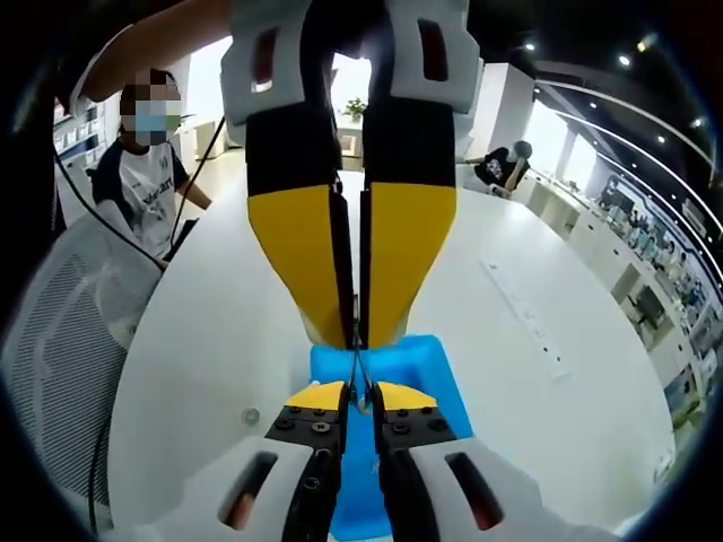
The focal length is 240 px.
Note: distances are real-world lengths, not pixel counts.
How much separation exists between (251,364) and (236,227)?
29.2 centimetres

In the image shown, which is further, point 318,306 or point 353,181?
point 353,181

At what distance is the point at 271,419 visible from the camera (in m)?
0.181

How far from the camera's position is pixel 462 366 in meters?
0.258

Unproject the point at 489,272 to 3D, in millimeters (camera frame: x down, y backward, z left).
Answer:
(-7, -418, -242)

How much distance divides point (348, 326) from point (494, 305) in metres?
0.357

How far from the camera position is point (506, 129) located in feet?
9.695

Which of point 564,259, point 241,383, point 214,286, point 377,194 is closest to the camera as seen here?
point 377,194

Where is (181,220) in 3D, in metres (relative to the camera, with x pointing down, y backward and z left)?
(-0.235, -0.775, 0.775)

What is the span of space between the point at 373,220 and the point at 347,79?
3768 mm

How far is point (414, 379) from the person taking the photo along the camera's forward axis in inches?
9.17

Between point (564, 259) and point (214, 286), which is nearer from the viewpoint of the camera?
point (214, 286)

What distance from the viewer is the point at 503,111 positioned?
2.762 metres

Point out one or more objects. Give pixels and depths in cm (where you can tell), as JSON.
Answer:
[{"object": "blue rectangular plastic container", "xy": [421, 363], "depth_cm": 23.0}, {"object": "thin metal tweezers", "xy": [358, 358]}, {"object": "pale grey table", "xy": [532, 384], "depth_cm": 24.0}]

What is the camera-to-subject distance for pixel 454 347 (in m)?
0.279

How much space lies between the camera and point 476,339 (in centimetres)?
29.1

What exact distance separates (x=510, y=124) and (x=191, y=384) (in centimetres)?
466.1

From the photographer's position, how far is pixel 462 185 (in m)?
1.942
